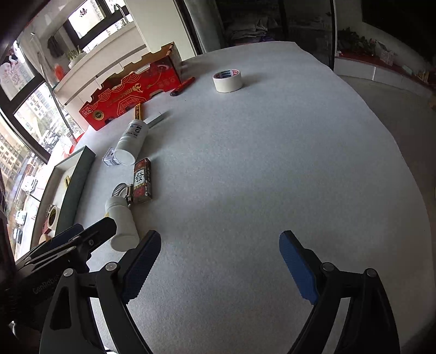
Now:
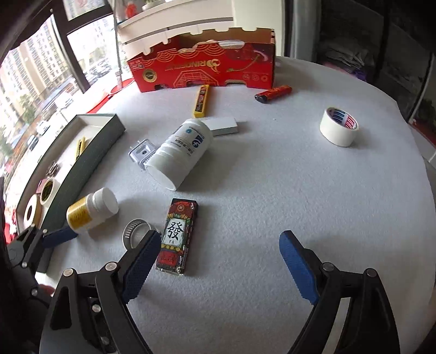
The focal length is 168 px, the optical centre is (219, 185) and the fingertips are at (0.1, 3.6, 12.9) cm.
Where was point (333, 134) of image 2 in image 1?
[223, 87]
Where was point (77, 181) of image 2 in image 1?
[73, 198]
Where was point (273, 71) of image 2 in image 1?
[176, 72]
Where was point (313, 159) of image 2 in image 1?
[213, 107]
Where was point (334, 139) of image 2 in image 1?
[226, 89]
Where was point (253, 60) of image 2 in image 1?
[160, 72]
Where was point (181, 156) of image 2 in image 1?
[132, 139]
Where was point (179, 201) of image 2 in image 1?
[138, 163]
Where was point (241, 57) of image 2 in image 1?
[151, 74]
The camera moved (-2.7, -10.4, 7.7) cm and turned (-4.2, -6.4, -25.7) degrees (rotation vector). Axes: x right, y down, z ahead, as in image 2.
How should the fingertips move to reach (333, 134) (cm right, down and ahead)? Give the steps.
Same point in image 1: (223, 87)
Lens distortion: too large to triangulate
Depth by eye ≈ 16.8 cm
Right of the camera ≈ 14.2 cm
Down from the camera ≈ -6.4 cm
Offset = (right, down, depth) - fingertips = (14.2, -6.4, 16.8) - (0.1, 3.6, 12.9) = (14.1, -10.0, 3.9) cm
Between the fingers? no
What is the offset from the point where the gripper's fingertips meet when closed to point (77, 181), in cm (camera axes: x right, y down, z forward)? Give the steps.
Same point in image 1: (73, 198)
Lens distortion: too large to triangulate
Depth by eye ≈ 17.6 cm
Right of the camera ≈ -20.4 cm
Down from the camera ≈ -0.6 cm
Offset = (right, down, depth) - fingertips = (-20.4, -0.6, 17.6) - (0.1, 3.6, 12.9) = (-20.5, -4.2, 4.7) cm
Between the fingers? no
